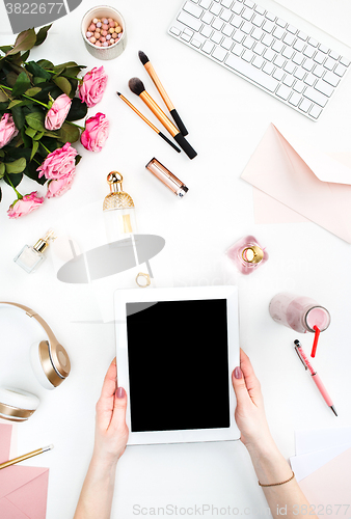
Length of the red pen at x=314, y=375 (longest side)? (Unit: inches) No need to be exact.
6in
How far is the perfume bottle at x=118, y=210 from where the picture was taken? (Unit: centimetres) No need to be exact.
65cm
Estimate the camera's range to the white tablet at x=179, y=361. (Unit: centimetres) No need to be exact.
63cm
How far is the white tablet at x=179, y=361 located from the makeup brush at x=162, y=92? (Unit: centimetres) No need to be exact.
43cm
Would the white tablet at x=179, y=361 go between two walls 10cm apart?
no
